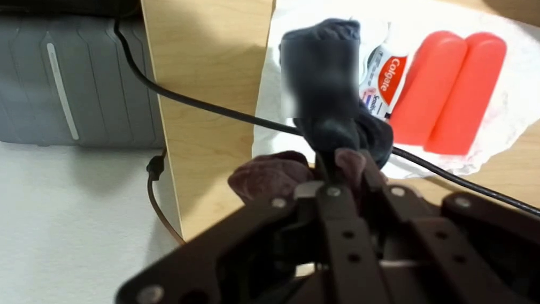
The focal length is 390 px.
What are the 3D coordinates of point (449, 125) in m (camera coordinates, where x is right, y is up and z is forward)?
(0.164, 0.024, 0.356)

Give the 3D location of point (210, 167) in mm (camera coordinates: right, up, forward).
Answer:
(-60, -15, 395)

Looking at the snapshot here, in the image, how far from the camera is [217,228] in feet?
0.363

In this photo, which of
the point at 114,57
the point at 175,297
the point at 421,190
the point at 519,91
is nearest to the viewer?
the point at 175,297

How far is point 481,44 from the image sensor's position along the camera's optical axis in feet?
1.038

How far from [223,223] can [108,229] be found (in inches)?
35.58

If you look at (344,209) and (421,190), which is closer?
(344,209)

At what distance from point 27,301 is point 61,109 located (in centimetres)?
43.6

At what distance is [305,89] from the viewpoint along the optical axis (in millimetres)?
166

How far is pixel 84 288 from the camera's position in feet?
2.678

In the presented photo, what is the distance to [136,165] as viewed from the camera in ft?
3.581

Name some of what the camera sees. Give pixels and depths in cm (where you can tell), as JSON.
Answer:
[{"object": "red case", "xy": [438, 94], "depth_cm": 33.8}, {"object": "dark scrunchie", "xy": [331, 132], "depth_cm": 16.2}, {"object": "toothpaste tube", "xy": [387, 78], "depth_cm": 33.0}, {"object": "mauve scrunchie", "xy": [269, 175], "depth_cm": 16.3}, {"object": "black cable", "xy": [208, 107]}]

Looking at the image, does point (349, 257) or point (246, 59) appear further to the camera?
point (246, 59)

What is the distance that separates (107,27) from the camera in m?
0.872

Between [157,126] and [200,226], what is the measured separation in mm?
637

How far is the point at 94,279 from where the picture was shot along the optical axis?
2.726 feet

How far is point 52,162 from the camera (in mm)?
1079

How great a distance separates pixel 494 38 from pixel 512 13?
0.094 feet
